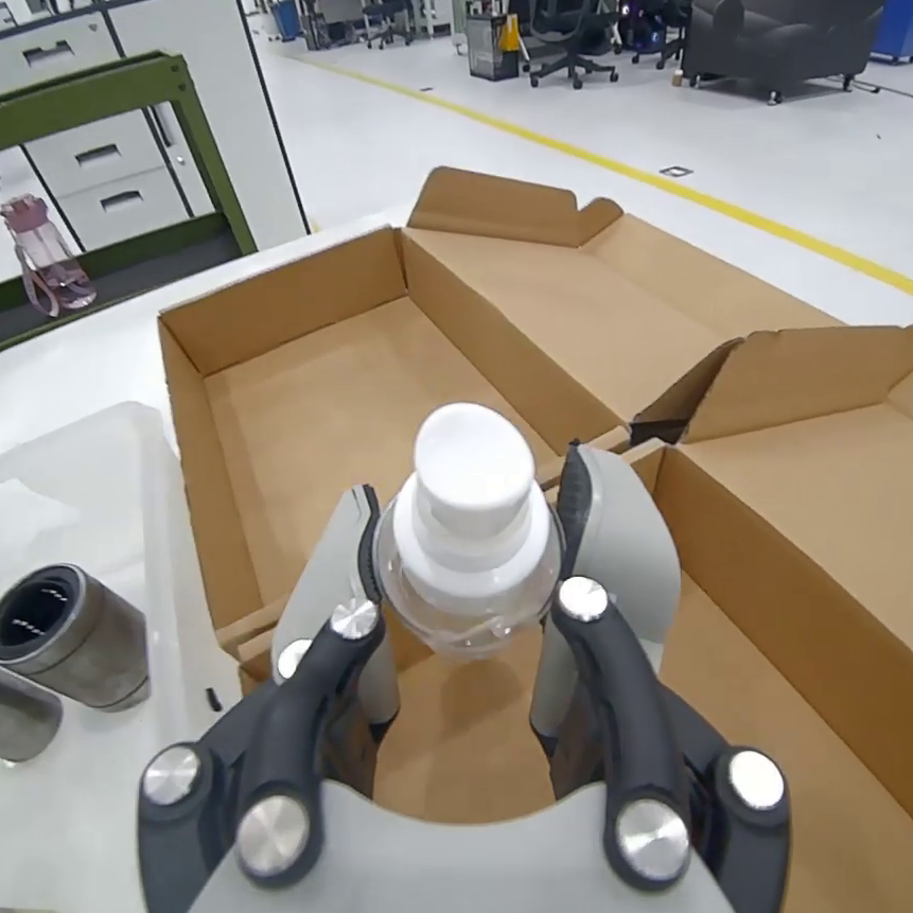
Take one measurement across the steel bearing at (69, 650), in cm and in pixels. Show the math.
Physical size ≈ 5.3 cm
Edge pixels: (51, 689), (101, 583)
Apparent size = √((101 − 51)² + (689 − 583)²) = 117 px
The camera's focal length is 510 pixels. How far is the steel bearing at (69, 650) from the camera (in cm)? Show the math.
Distance from the camera = focal length × physical size ÷ apparent size = 510 × 5.3 ÷ 117 = 23.1 cm
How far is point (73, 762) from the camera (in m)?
0.253
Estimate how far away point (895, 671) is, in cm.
17.7
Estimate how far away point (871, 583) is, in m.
0.189
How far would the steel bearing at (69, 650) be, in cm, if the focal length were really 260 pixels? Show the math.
Distance from the camera = focal length × physical size ÷ apparent size = 260 × 5.3 ÷ 117 = 11.8 cm
